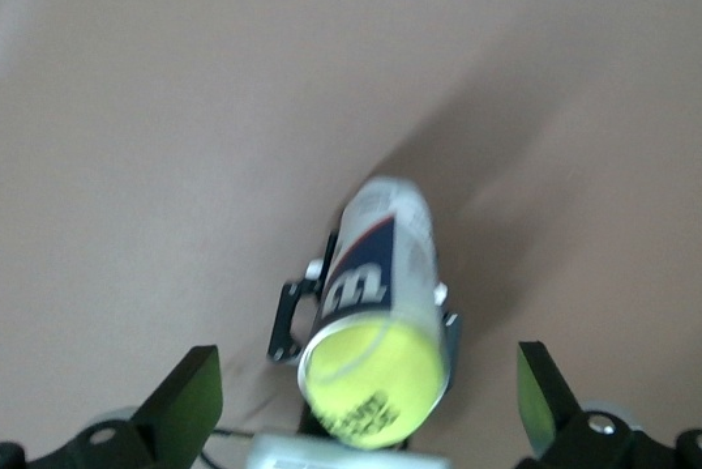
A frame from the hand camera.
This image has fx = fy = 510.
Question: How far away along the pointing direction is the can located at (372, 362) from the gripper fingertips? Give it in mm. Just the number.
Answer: 83

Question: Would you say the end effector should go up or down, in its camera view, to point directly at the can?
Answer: down

